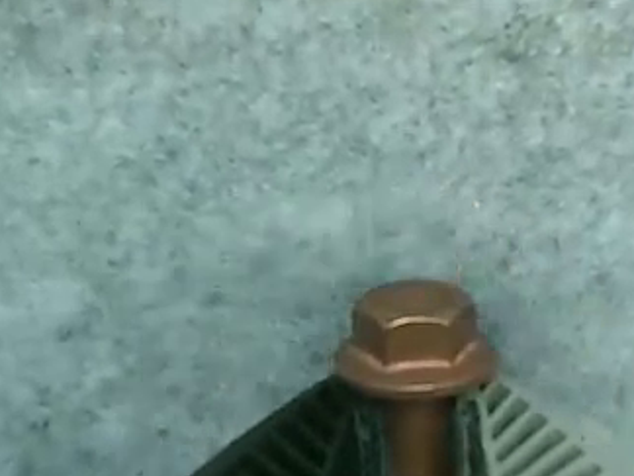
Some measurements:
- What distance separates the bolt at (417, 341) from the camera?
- 0.106 m
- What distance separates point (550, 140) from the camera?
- 0.114 m
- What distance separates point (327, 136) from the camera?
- 0.116 m
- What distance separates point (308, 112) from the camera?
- 0.115 m
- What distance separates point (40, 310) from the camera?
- 0.124 m
